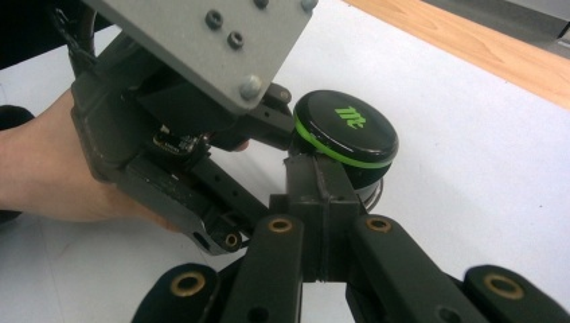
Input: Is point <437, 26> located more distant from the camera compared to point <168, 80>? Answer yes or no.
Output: Yes
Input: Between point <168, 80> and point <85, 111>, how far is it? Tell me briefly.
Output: Somewhere around 31 mm.
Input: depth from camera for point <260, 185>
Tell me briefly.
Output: The camera is 226 mm from point <260, 185>.
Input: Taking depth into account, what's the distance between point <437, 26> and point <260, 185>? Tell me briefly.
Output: Somewhere around 295 mm.
